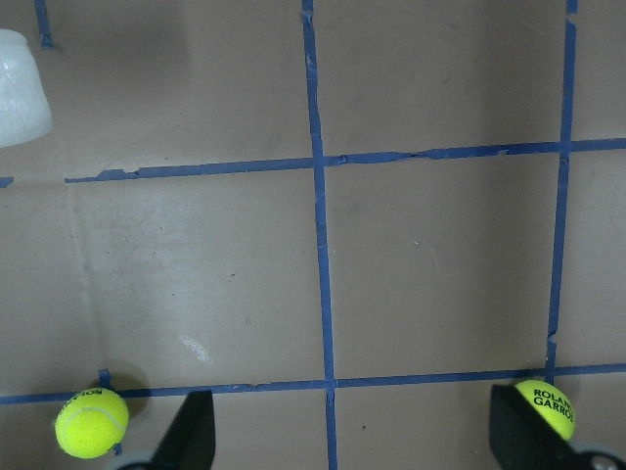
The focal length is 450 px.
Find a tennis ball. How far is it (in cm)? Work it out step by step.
Pixel: (92, 421)
Edges: (71, 397), (111, 447)
Apparent span = sqrt((111 - 71)**2 + (447 - 397)**2) = 64 px
Physical span ~ 6.4 cm
Distance = focal length * physical span / apparent span = 450 * 6.4 / 64 = 45.0 cm
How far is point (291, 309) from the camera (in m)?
0.472
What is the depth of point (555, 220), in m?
0.450
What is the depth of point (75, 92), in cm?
42.4
